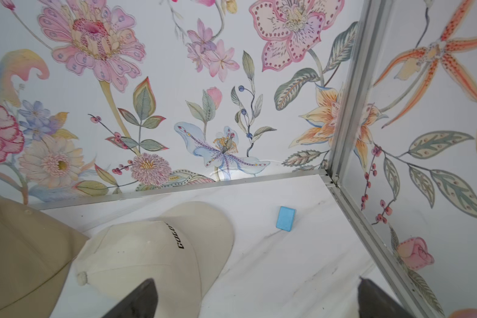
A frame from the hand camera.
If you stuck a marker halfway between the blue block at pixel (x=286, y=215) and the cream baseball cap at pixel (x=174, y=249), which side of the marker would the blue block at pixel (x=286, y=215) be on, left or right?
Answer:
right
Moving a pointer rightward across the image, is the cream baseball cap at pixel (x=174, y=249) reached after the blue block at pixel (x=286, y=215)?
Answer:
no
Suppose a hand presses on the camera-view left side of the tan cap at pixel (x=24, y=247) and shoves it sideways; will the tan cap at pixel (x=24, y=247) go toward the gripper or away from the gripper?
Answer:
toward the gripper
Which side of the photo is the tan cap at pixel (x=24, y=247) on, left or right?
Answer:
left
